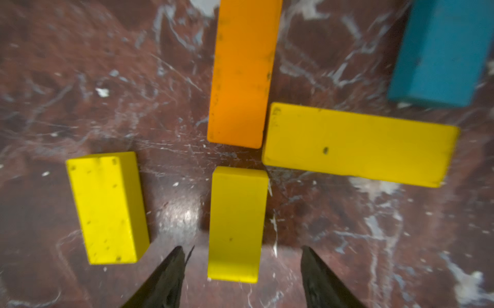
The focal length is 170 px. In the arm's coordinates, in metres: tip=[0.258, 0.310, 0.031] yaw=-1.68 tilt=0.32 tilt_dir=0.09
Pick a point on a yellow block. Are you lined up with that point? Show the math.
Yellow block: at (319, 140)
Spot straight below the gripper: (242, 249)
Gap right in the picture ≈ 0.038 m
Gap up in the picture ≈ 0.058 m
Picture right, in the arm's axes = (cos(yaw), sin(yaw)) = (cos(-1.68), sin(-1.68)) = (-0.109, -0.994)
Picture up, in the arm's axes = (-sin(yaw), cos(yaw)) = (0.994, -0.109)
Move = gap right × picture right + gap up × picture up = 0.038 × (-0.109, -0.994) + 0.058 × (0.994, -0.109) = (0.054, -0.044) m
Goal = tip + move = (0.258, 0.310) + (0.054, -0.044) = (0.312, 0.266) m
Length of the move = √(0.054² + (-0.044)²) = 0.070 m
Lined up (within 0.02 m)? 0.070 ≥ 0.02, so no
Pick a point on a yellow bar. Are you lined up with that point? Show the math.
Yellow bar: at (239, 193)
Spot straight below the gripper: (242, 249)
Gap right in the picture ≈ -0.002 m
Gap up in the picture ≈ 0.032 m
Picture right, in the arm's axes = (cos(yaw), sin(yaw)) = (cos(-1.68), sin(-1.68)) = (-0.109, -0.994)
Picture up, in the arm's axes = (-sin(yaw), cos(yaw)) = (0.994, -0.109)
Move = gap right × picture right + gap up × picture up = -0.002 × (-0.109, -0.994) + 0.032 × (0.994, -0.109) = (0.032, -0.002) m
Goal = tip + move = (0.258, 0.310) + (0.032, -0.002) = (0.290, 0.308) m
Length of the move = √(0.032² + (-0.002)²) = 0.032 m
Lined up (within 0.02 m)? 0.032 ≥ 0.02, so no
